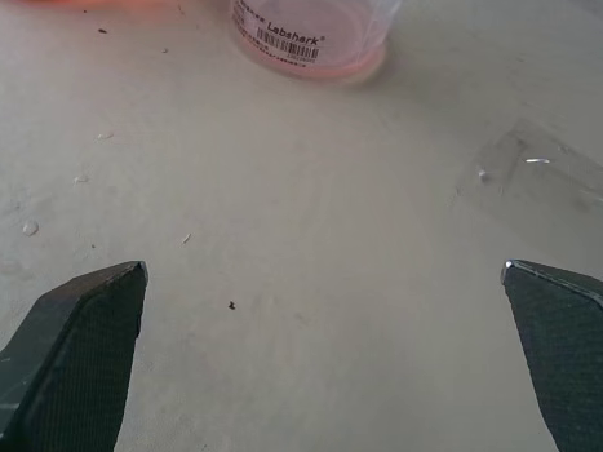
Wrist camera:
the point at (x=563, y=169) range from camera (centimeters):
19
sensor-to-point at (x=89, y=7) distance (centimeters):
19
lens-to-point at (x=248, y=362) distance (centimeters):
13
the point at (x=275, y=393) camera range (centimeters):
13
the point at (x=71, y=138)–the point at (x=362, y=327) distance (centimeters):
11
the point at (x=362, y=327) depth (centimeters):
14
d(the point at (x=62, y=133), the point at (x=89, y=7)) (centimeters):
6
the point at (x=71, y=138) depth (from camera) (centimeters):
16
